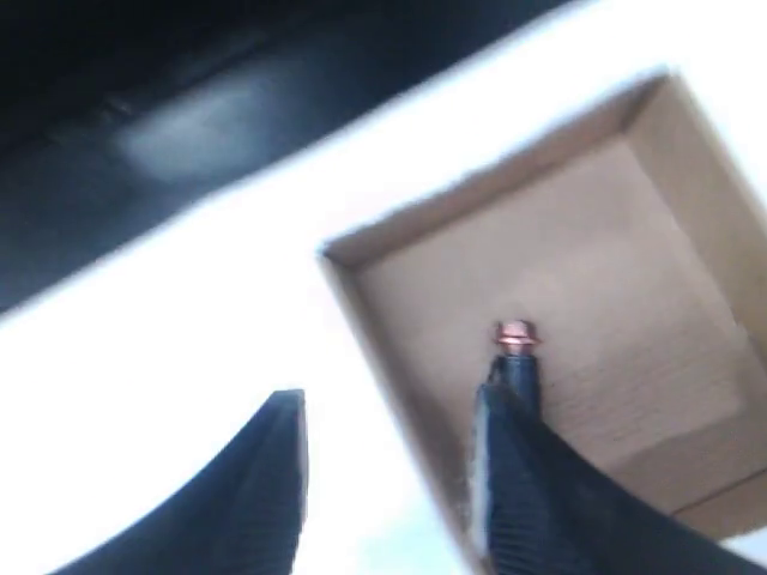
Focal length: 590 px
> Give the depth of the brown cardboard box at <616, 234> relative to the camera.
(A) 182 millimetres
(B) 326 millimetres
B
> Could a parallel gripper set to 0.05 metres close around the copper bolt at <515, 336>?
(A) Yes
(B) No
A
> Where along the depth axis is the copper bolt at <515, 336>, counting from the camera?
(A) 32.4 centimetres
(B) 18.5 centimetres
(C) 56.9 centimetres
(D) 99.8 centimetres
A
